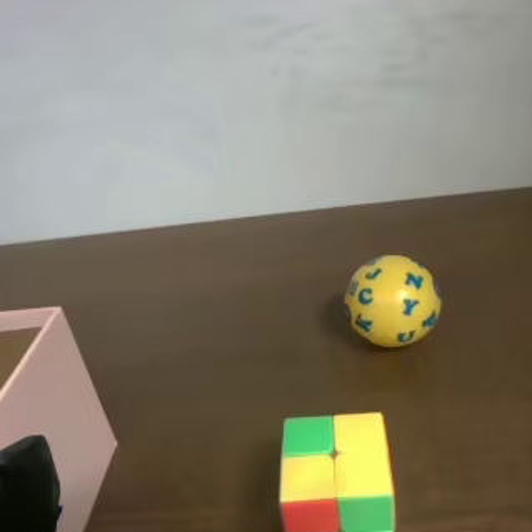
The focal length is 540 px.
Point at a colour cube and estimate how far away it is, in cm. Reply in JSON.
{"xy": [337, 484], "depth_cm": 23.3}
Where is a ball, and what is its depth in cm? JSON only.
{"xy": [392, 301], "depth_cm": 35.5}
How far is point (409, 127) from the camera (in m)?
0.59
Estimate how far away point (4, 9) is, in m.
0.51
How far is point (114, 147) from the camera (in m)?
0.58
